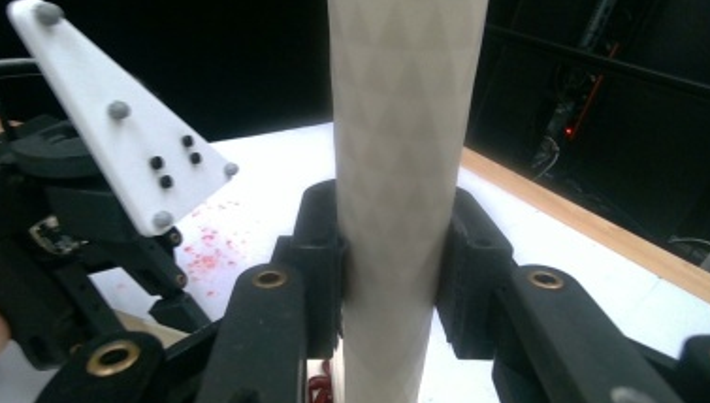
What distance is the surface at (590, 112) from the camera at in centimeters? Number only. 173.1
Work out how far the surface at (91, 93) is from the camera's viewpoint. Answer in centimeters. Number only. 11.3
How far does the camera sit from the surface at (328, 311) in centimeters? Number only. 8.0
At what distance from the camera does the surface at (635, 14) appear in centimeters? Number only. 154.7
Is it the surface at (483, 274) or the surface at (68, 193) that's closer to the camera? surface at (483, 274)
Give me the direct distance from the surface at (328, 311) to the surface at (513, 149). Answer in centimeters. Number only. 161.9
